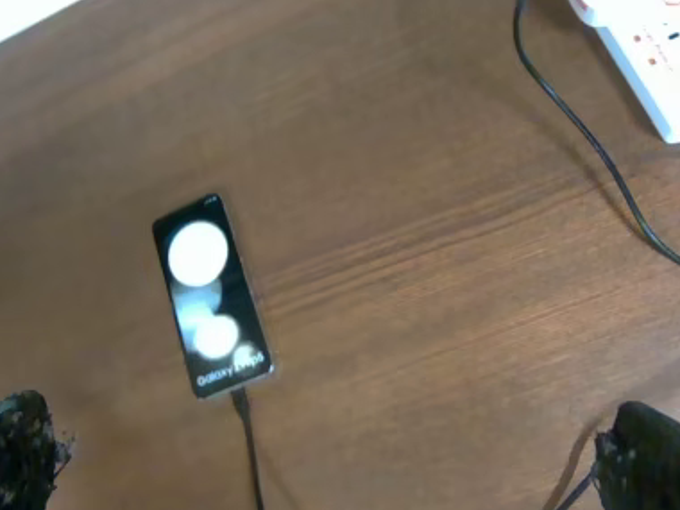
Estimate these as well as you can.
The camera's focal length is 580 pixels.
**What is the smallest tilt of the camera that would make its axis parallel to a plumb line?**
Around 20 deg

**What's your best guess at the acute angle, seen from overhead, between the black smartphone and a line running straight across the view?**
Around 70 deg

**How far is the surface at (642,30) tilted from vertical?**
Around 87 deg

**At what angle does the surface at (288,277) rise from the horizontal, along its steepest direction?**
Around 0 deg

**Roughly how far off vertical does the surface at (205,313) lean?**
Around 89 deg

